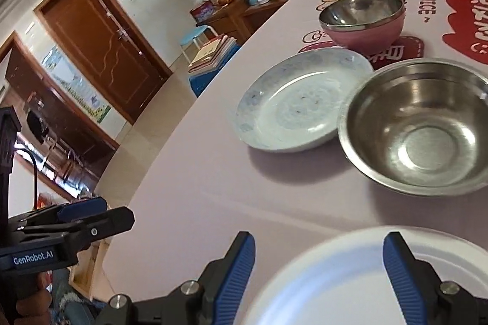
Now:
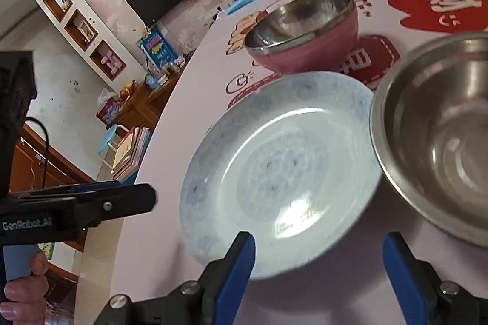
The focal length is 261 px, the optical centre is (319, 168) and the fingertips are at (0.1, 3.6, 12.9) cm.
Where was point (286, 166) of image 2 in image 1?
[311, 102]
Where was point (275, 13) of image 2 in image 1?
out of view
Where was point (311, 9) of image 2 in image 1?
[374, 5]
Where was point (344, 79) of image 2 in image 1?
[366, 63]
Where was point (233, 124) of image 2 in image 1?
[293, 66]
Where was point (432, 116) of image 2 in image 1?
[389, 111]
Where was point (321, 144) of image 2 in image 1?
[336, 98]
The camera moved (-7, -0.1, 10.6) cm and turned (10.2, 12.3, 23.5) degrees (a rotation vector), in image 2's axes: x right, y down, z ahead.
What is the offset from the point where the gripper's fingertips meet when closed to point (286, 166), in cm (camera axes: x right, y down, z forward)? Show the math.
Same point in image 1: (311, 102)
Lens distortion: small
Without the rotation = (311, 102) rotated by (-10.2, -12.3, -23.5) degrees = (239, 167)
Parallax in x = 239 - 286 = -47 px
Pixels from centre = 239 - 319 = -80 px
Depth = (focal length · move right - pixels from centre · move ahead) / parallax = (261 · (-7) - (-80) · 10.6) / (-47) = (-1827 - (-848)) / (-47) = -979 / (-47) = 20.8 cm
Right of the camera = (x - centre x) · depth / focal length = (286 - 319) · 20.8 / 261 = -2.6 cm
Down from the camera = (y - centre y) · depth / focal length = (166 - 168) · 20.8 / 261 = -0.2 cm
Offset = (right, down, depth) - fingertips = (-2.6, -0.2, 20.8) - (0.1, 3.6, 12.9) = (-2.7, -3.8, 7.9) cm
Between the fingers? no
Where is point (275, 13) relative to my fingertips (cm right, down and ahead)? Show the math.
Same point in image 1: out of view, so can't triangulate
Depth by eye ≈ 26.6 cm
Right of the camera ≈ -5.1 cm
Down from the camera ≈ -18.3 cm
Offset = (right, down, depth) - fingertips = (-5.1, -18.3, 26.6) - (0.1, 3.6, 12.9) = (-5.2, -21.9, 13.7) cm
Between the fingers? no
